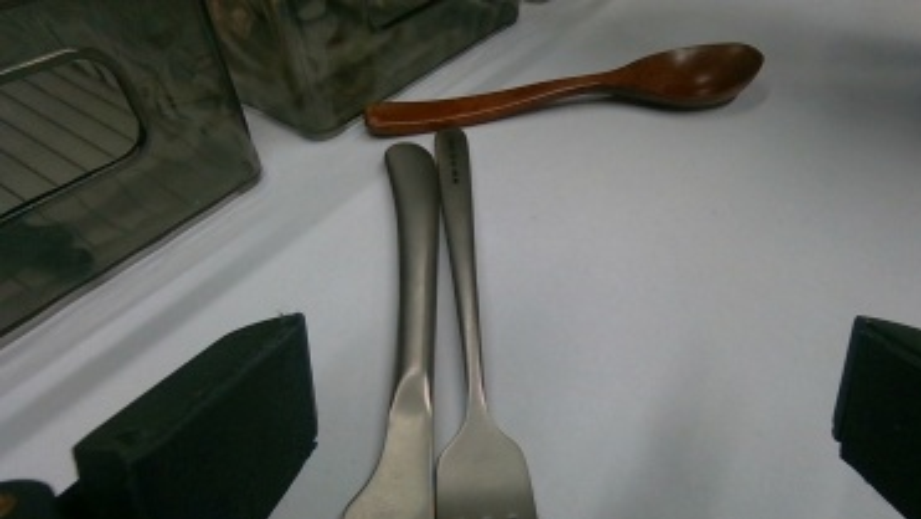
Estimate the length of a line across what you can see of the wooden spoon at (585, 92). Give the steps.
Actual size ~ 17.6 cm
Edges: (368, 123), (759, 68)
Size in the image = sqrt((759 - 368)**2 + (123 - 68)**2) = 395 px
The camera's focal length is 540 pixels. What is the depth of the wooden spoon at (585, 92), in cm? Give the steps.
Depth = focal length * actual size / size in the image = 540 * 17.6 / 395 = 24.1 cm
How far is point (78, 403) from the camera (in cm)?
14.0
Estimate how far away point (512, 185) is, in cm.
20.7
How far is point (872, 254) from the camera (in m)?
0.20
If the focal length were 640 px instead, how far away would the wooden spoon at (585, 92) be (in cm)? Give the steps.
Depth = focal length * actual size / size in the image = 640 * 17.6 / 395 = 28.5 cm
